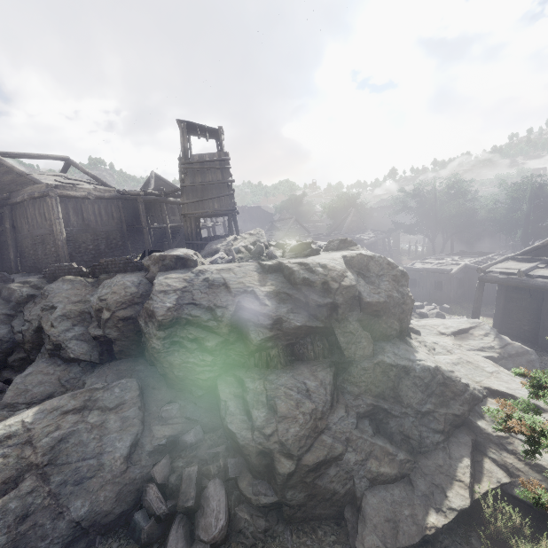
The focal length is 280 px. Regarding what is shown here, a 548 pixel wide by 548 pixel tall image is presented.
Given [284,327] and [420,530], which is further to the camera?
[284,327]

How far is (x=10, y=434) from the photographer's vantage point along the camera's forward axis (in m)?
7.64

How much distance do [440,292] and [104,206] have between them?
28.7 metres

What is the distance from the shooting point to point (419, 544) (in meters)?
7.07

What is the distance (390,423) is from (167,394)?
7.75 metres

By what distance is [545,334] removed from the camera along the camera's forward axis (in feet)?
53.0

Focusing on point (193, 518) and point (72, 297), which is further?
point (72, 297)

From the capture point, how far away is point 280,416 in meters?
8.03

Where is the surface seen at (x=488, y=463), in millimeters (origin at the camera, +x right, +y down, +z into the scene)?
(6242, 5516, 8366)

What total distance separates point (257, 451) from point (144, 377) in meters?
5.57

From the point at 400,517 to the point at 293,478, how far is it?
2711 mm

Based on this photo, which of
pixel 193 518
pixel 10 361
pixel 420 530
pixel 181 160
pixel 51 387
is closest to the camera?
pixel 420 530

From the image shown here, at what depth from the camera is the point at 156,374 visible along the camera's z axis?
11.0 metres

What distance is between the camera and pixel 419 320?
57.1 feet

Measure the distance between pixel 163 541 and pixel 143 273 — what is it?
9.94m

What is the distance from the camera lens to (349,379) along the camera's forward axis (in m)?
9.62

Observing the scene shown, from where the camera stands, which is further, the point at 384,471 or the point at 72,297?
the point at 72,297

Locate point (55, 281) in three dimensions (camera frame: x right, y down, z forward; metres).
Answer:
(-12.03, 0.41, 15.58)

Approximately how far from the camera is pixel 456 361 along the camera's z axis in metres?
12.3

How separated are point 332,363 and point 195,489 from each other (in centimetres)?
548

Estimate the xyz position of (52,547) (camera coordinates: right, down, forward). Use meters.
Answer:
(-5.33, 6.59, 6.90)

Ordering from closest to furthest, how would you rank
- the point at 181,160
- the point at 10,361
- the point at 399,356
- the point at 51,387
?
1. the point at 399,356
2. the point at 51,387
3. the point at 10,361
4. the point at 181,160

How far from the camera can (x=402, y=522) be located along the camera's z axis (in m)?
6.93
